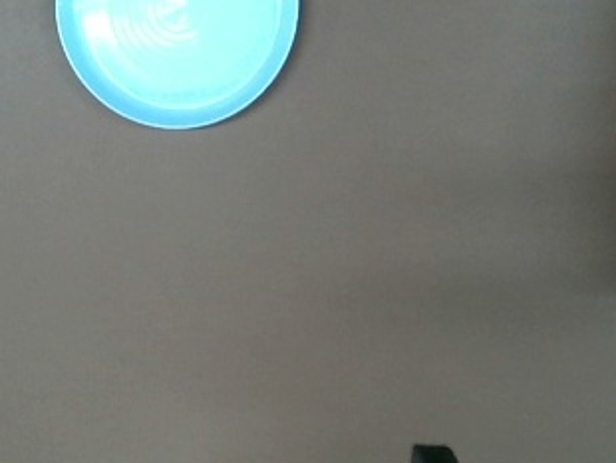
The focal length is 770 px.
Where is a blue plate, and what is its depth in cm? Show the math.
Location: (179, 4)
Endpoints: (56, 3), (301, 3)
Apparent span = 301 - 56 = 245 px
Actual span ≈ 18.6 cm
Distance = focal length × actual span / apparent span = 770 × 18.6 / 245 = 58.5 cm
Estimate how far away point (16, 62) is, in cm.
61.3
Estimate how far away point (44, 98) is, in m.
0.615
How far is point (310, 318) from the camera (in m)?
0.623
